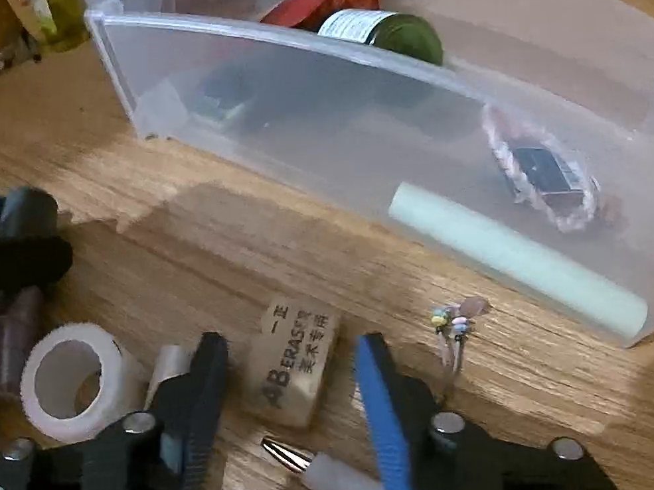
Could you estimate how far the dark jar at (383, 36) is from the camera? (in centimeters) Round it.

Around 15 cm.

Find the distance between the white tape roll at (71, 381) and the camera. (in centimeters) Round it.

Roughly 12 cm.

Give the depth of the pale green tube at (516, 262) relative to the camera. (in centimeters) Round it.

Roughly 12 cm from the viewpoint.

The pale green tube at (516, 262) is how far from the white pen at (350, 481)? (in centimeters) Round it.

Approximately 9 cm.

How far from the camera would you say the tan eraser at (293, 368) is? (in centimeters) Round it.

Maybe 12 cm.

